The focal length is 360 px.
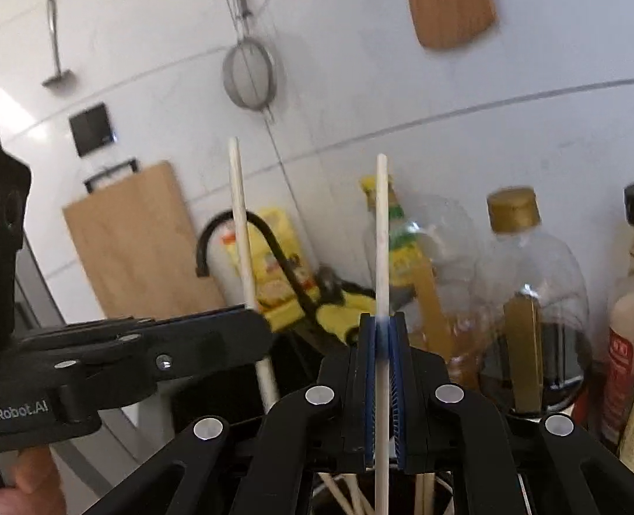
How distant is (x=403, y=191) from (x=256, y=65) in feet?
1.240

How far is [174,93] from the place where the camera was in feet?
2.202

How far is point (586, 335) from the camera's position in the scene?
0.700 ft

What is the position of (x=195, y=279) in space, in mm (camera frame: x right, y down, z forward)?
(-256, 48, 724)

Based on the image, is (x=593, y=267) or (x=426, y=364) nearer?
(x=426, y=364)

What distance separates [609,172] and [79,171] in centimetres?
83.7

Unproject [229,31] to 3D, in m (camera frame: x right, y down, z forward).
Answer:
(-0.222, -0.509, 0.692)

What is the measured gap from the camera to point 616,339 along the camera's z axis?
0.600 feet

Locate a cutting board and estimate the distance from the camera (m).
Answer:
[136, 245], 0.667 m

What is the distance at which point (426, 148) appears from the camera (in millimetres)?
376

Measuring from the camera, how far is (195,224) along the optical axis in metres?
0.735

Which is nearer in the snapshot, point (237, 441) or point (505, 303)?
point (237, 441)

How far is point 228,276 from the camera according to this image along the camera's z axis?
2.517 ft

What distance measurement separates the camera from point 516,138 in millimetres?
267

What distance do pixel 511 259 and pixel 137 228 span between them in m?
0.671

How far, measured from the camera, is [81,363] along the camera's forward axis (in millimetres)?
78

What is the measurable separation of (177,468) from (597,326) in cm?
36.1

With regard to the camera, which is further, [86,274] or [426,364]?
[86,274]
